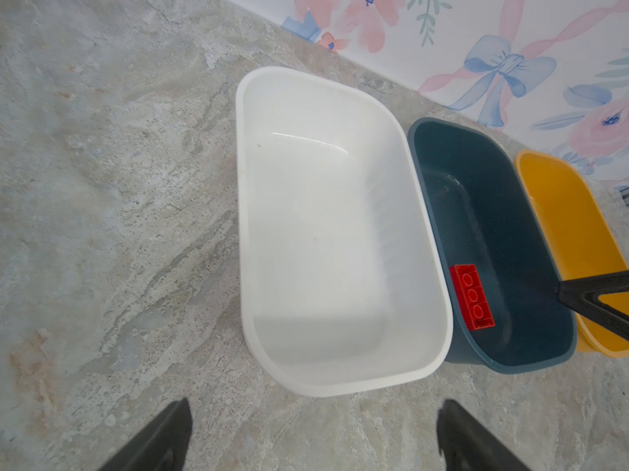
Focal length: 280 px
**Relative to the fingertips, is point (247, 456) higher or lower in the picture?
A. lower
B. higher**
A

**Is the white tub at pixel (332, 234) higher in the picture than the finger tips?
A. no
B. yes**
B

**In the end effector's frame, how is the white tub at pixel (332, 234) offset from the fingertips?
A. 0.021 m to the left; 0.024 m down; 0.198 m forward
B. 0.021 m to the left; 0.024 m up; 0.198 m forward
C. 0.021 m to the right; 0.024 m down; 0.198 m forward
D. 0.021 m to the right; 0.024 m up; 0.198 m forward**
C

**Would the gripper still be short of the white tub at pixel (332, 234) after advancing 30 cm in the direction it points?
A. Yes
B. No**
B

